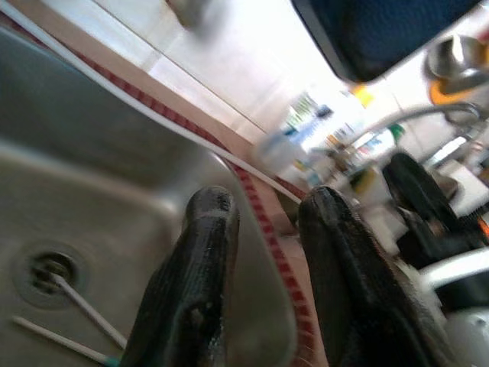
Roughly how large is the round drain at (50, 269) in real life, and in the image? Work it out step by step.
True size ≈ 7.3 cm
Edge pixels: (50, 241), (50, 307)
Size in the image = 307 - 241 = 66 px
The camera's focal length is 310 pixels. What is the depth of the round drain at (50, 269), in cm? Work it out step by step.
Distance = focal length * true size / size in the image = 310 * 7.3 / 66 = 34.3 cm
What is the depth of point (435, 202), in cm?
21.0
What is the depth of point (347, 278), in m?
0.06
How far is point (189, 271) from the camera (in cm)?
6.1
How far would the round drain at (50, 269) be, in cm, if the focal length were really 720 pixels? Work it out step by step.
Distance = focal length * true size / size in the image = 720 * 7.3 / 66 = 79.6 cm
